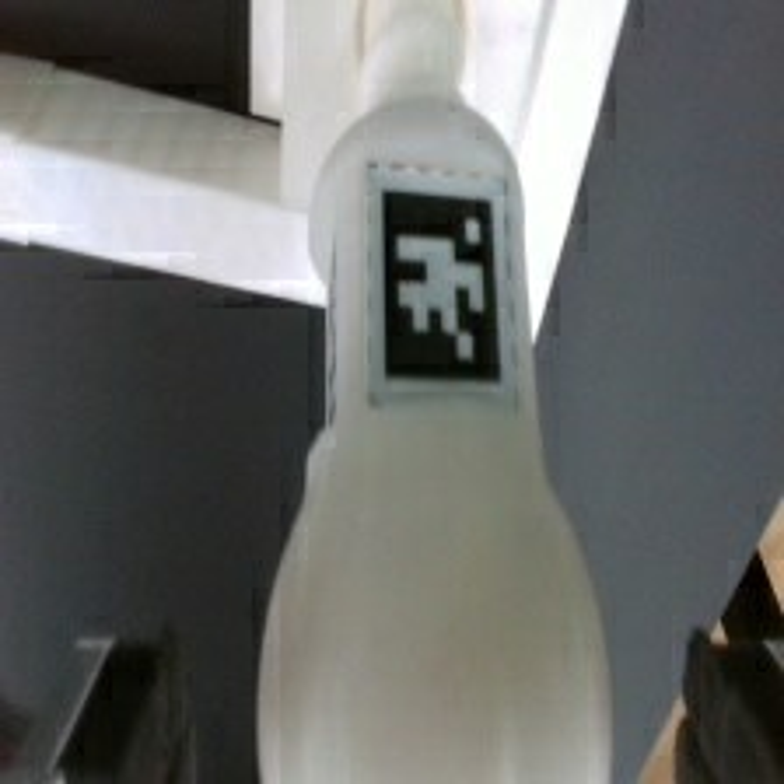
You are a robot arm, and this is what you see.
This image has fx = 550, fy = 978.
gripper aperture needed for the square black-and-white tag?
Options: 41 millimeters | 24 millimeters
24 millimeters
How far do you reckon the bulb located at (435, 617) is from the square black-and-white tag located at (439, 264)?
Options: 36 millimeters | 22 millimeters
36 millimeters
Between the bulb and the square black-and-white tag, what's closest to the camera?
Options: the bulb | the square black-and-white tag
the bulb
